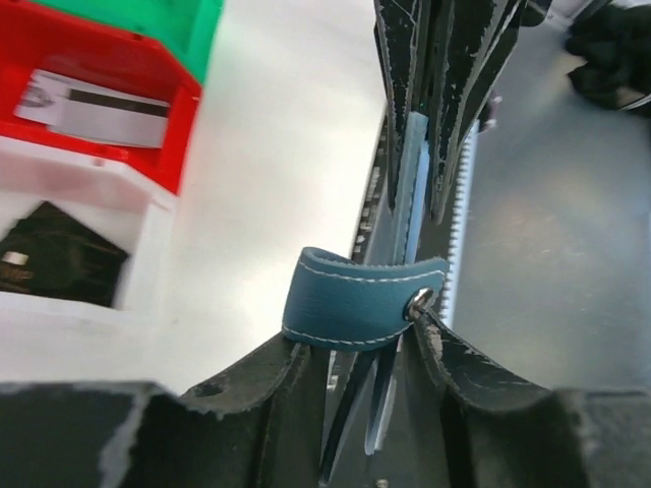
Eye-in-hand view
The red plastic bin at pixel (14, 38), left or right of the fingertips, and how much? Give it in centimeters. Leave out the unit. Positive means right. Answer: -29.9
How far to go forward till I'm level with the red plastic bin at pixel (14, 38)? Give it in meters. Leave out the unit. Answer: 0.293
